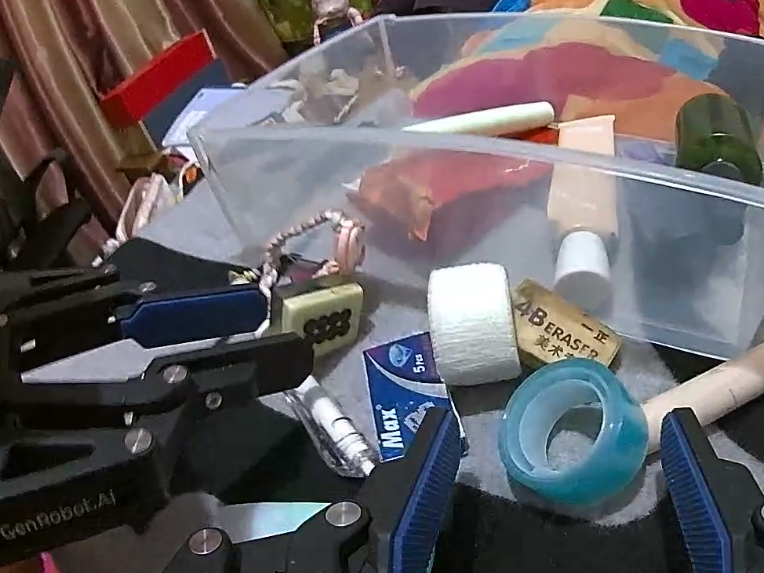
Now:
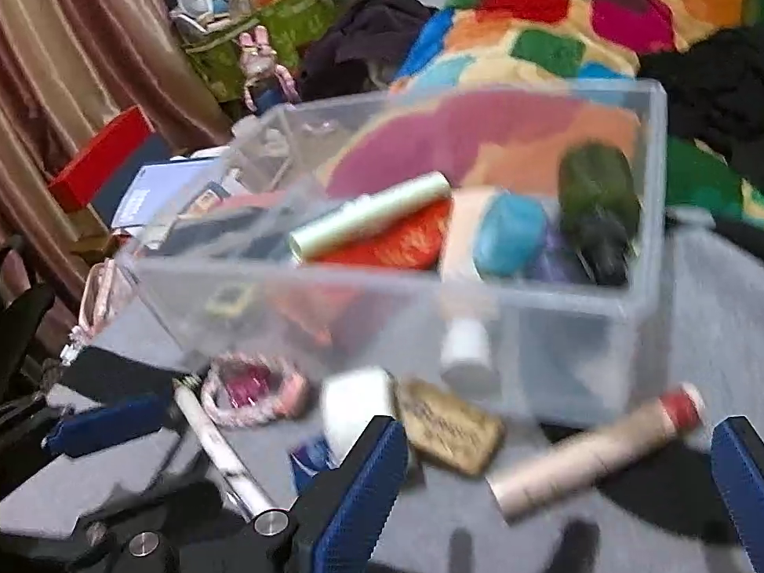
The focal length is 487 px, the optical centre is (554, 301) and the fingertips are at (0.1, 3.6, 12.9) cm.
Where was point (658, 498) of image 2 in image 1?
out of view
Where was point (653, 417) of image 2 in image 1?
out of view
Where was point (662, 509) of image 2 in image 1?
out of view
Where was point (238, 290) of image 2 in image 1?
[319, 181]
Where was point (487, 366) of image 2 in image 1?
[606, 279]
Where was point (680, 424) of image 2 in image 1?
out of view
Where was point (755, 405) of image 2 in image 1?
out of view
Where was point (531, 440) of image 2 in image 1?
[647, 366]
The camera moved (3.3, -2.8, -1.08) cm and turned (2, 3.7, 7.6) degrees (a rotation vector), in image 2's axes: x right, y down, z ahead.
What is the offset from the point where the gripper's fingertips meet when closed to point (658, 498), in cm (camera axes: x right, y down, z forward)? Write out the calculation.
In image 1: out of view, so can't triangulate
Depth by eye ~ 15.7 cm
Right of the camera ~ 3.6 cm
Down from the camera ~ 6.8 cm
Offset = (right, down, depth) - fingertips = (3.6, 6.8, 15.7) - (0.1, 3.6, 12.9) = (3.5, 3.2, 2.8) cm
Between the fingers? no
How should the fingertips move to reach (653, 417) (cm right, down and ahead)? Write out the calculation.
In image 1: out of view, so can't triangulate
Depth by eye ~ 16.6 cm
Right of the camera ~ 3.5 cm
Down from the camera ~ 4.1 cm
Offset = (right, down, depth) - fingertips = (3.5, 4.1, 16.6) - (0.1, 3.6, 12.9) = (3.4, 0.5, 3.7) cm
Between the fingers? no
